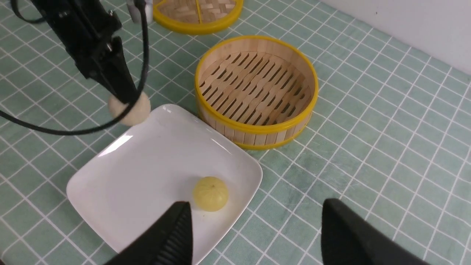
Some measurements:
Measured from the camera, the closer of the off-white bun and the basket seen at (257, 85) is the off-white bun.
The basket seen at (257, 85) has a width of 22.8 cm.
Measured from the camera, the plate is 55.0 cm away.
